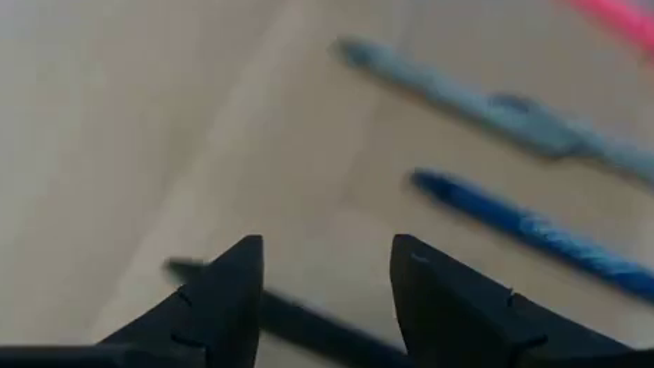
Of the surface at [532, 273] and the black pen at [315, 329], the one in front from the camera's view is the black pen at [315, 329].
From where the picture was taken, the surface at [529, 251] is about 15.0 cm away.
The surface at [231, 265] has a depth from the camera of 8.6 cm.
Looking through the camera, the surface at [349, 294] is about 13.1 cm away.
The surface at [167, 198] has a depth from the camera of 13.2 cm.
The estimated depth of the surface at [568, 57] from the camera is 19.4 cm.
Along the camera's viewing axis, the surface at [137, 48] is 15.4 cm out.
